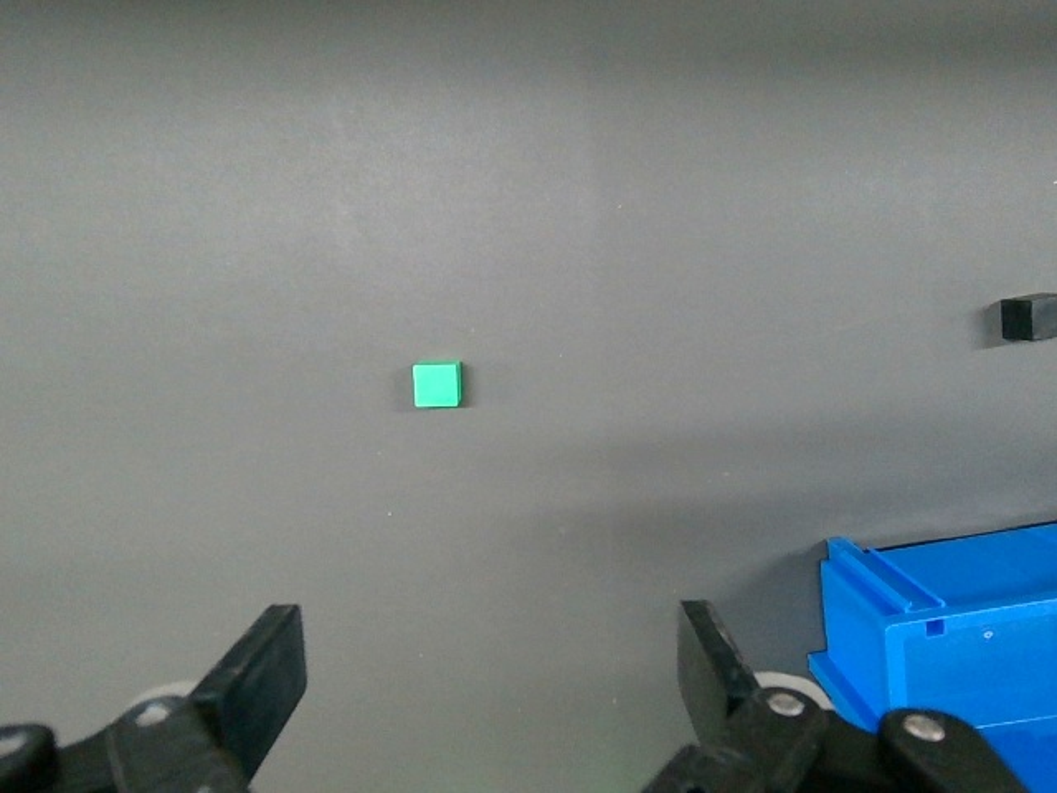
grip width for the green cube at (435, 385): 4 centimetres.
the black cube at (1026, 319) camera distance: 55 centimetres.
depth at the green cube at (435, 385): 56 centimetres.
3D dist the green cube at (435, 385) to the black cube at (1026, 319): 52 centimetres.
